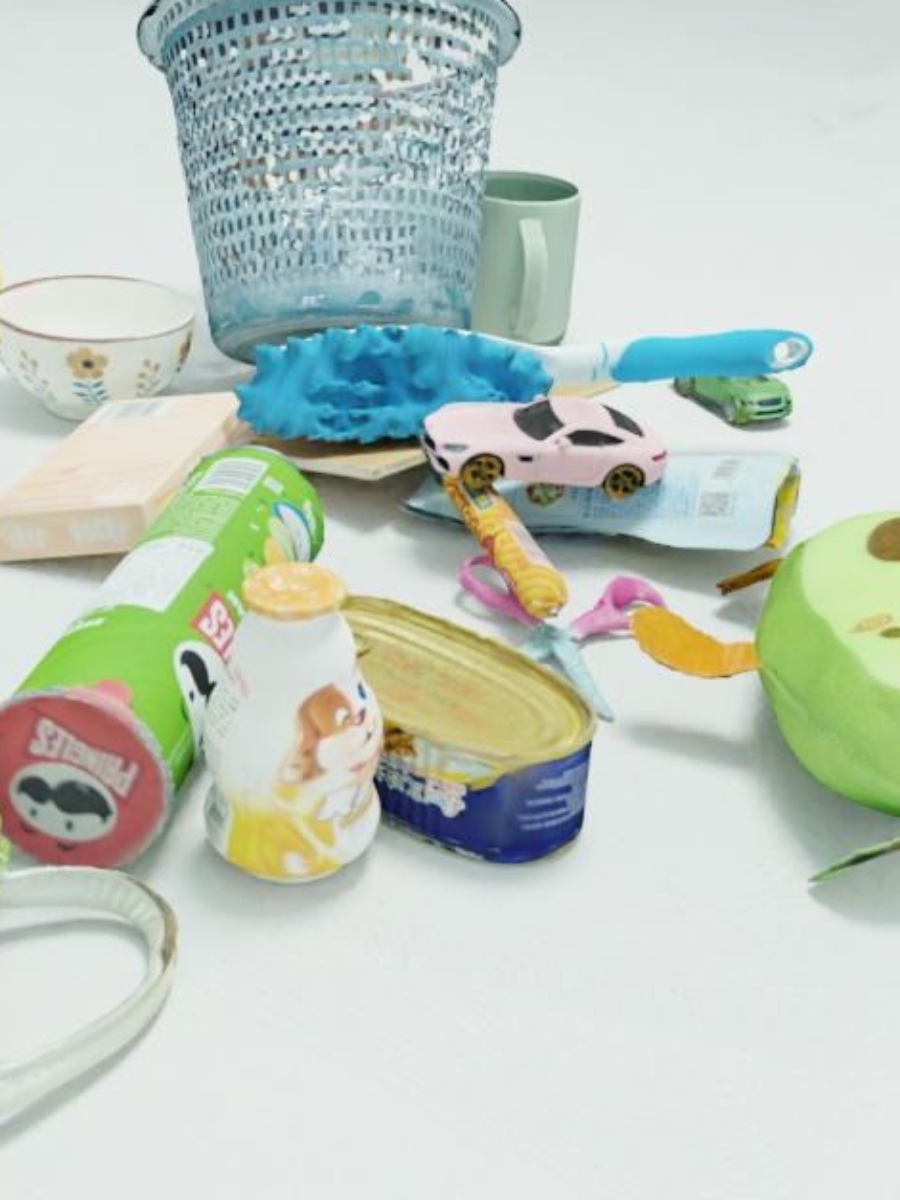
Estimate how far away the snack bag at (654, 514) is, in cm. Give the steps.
Edges: (405, 501), (797, 501)
Actual span ~ 20.0 cm
Span in pixels = 797 - 405 = 392 px
Focal length ~ 1760 px
Depth = focal length * actual span / span in pixels = 1760 * 20.0 / 392 = 89.8 cm
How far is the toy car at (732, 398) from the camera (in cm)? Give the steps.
Edges: (677, 394), (789, 390)
Actual span ~ 6.9 cm
Span in pixels = sqrt((789 - 677)**2 + (394 - 390)**2) = 112 px
Depth = focal length * actual span / span in pixels = 1760 * 6.9 / 112 = 108.4 cm
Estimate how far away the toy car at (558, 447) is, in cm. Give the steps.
Edges: (421, 428), (667, 455)
Actual span ~ 11.9 cm
Span in pixels = sqrt((667 - 421)**2 + (455 - 428)**2) = 247 px
Depth = focal length * actual span / span in pixels = 1760 * 11.9 / 247 = 84.8 cm
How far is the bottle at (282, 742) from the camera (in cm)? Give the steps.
Edges: (292, 562), (292, 881)
Actual span ~ 11.1 cm
Span in pixels = 881 - 562 = 319 px
Depth = focal length * actual span / span in pixels = 1760 * 11.1 / 319 = 61.2 cm
